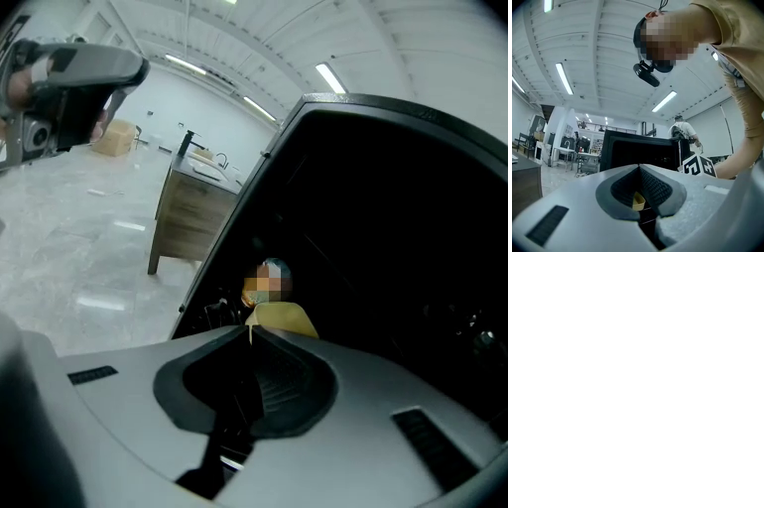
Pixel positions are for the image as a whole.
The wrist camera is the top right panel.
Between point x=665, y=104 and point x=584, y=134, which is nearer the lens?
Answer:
Point x=665, y=104.
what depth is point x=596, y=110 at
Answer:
Approx. 314 cm.
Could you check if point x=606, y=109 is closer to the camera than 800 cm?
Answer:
Yes.
